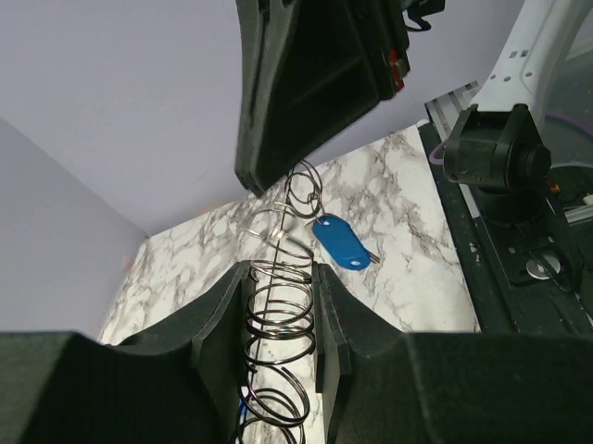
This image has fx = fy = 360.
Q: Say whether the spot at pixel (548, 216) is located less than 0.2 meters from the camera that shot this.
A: No.
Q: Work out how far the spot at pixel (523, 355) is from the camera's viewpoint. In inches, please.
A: 1.3 inches.
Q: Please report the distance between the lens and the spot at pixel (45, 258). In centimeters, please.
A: 71.1 centimeters.
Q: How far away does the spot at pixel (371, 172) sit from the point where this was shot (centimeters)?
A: 63.1 centimeters.
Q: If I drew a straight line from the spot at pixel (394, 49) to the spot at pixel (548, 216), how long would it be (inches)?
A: 13.1 inches.
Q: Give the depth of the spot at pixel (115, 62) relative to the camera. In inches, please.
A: 25.0 inches.
